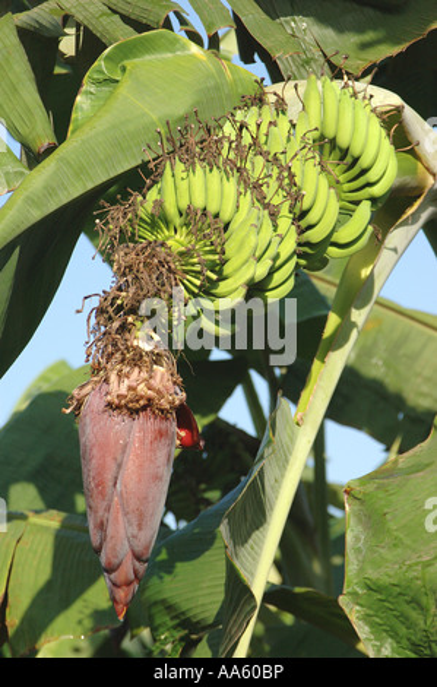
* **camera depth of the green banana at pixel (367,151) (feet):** 5.4
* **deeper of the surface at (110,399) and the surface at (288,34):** surface at (288,34)
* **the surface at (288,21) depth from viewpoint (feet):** 6.4
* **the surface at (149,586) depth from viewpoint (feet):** 6.5
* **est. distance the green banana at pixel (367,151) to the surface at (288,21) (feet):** 1.3
